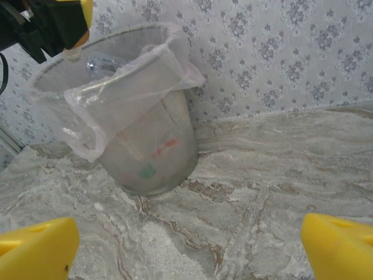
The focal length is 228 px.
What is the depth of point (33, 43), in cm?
24.4
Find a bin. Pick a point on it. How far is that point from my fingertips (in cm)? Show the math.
Where the fingertips would meet: pixel (189, 226), depth: about 9.3 cm
Bin: pixel (145, 140), depth: about 39.5 cm
Ahead = object depth - fingertip depth = 39.5 - 9.3 = 30.2 cm
Right of the fingertips: about -7.3 cm
Down from the fingertips: about -3.5 cm
Total distance = sqrt(ahead^2 + right^2 + down^2) = sqrt(30.2^2 + (-7.3)^2 + (-3.5)^2) = 31.3 cm
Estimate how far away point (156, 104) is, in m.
0.36
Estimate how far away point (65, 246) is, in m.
0.09
